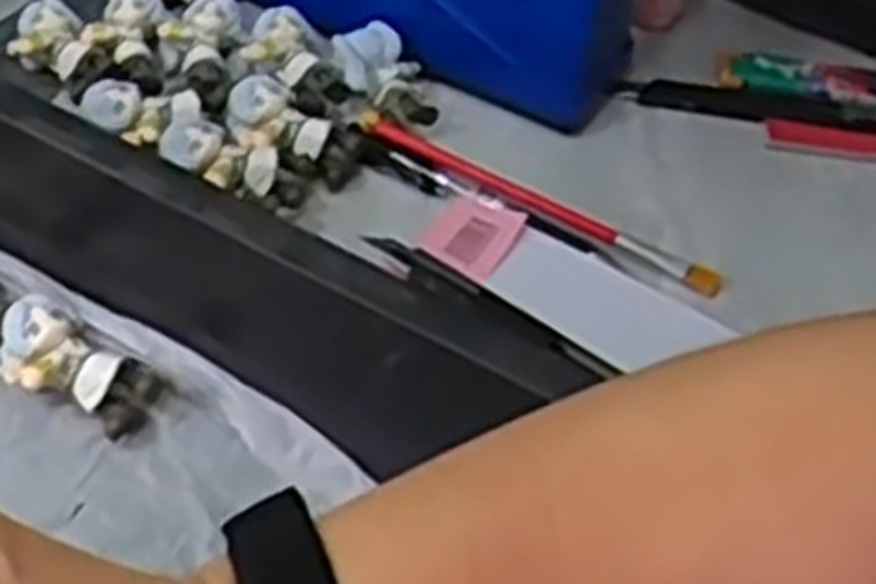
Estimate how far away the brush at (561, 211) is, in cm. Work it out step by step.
Edges: (364, 125), (721, 290)
True span across the line of sight ≈ 16.8 cm
Span in pixels = sqrt((721 - 364)^2 + (290 - 125)^2) = 393 px
Focal length ≈ 1420 px
Depth = focal length * true span / span in pixels = 1420 * 16.8 / 393 = 60.7 cm
